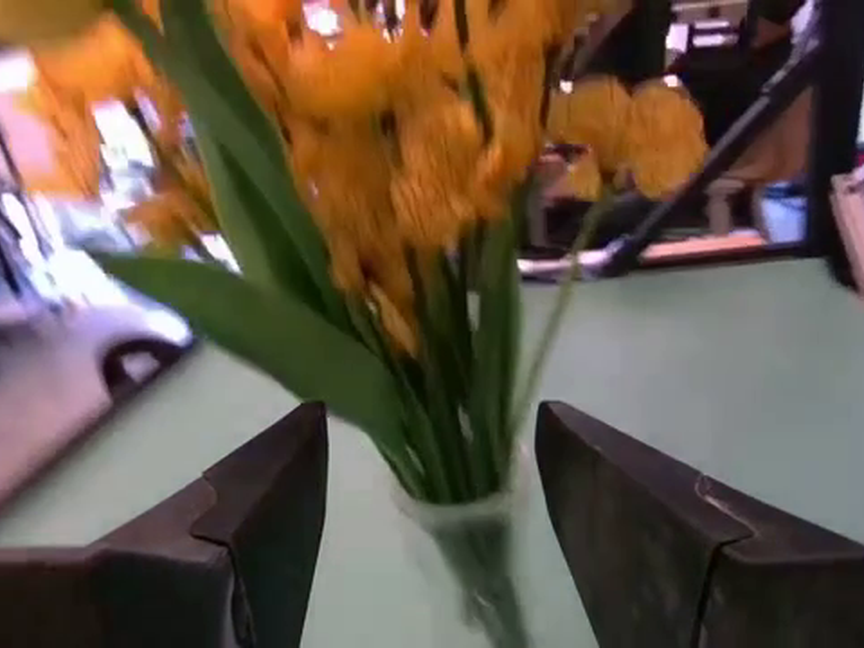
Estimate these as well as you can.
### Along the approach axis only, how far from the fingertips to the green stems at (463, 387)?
0.032 m

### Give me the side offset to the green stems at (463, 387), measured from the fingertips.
0.010 m right

